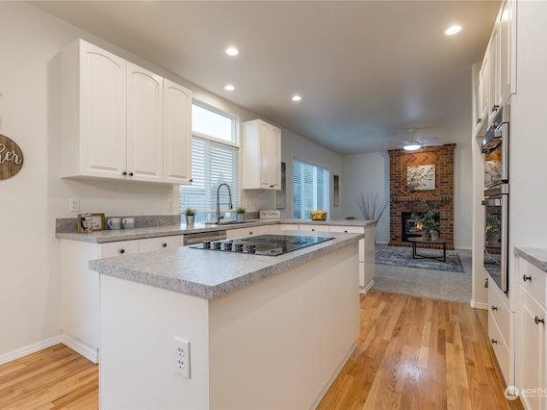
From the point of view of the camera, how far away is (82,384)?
1828 mm

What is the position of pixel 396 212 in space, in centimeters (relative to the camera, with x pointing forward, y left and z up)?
(817, -338, -20)

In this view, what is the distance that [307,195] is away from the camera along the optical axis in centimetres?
706

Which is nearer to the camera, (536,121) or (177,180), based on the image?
(536,121)

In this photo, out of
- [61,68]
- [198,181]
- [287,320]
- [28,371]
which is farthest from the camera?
[198,181]

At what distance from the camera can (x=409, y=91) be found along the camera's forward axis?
4002 mm

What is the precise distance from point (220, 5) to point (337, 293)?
7.50 feet

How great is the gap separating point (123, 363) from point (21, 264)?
1.69 m

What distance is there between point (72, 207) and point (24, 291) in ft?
2.34

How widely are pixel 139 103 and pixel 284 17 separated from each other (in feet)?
4.80

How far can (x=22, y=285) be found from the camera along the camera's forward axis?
7.13 feet

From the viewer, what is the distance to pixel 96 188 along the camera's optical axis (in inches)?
103

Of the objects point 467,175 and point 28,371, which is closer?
point 28,371

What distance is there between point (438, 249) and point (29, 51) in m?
8.16

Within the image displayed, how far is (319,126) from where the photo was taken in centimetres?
573

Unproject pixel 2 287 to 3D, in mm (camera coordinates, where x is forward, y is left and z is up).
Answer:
(2073, 1956, -593)

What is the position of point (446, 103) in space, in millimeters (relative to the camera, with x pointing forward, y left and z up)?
(4469, -2598, 1531)

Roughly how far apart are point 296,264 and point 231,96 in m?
3.42

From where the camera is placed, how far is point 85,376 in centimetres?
191

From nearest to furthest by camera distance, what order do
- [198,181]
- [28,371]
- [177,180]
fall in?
[28,371] < [177,180] < [198,181]

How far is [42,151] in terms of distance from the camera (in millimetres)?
2292

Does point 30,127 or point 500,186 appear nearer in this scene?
point 500,186

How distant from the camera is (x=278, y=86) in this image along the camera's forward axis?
3.78 m
